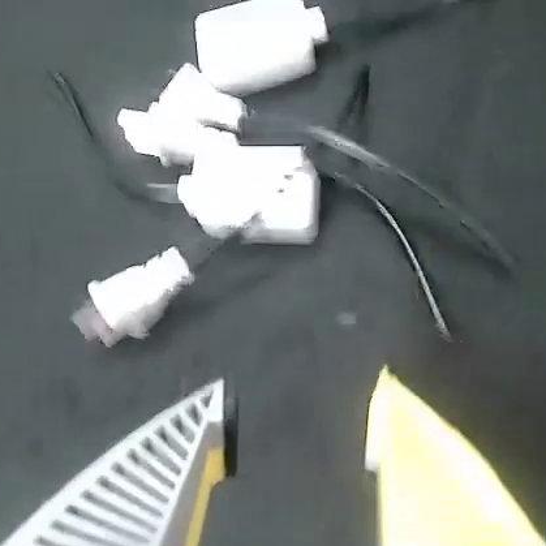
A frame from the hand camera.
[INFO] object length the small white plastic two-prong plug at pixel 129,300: 54 mm
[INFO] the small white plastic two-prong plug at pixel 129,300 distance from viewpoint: 246 mm
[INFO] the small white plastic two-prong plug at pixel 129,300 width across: 28 mm
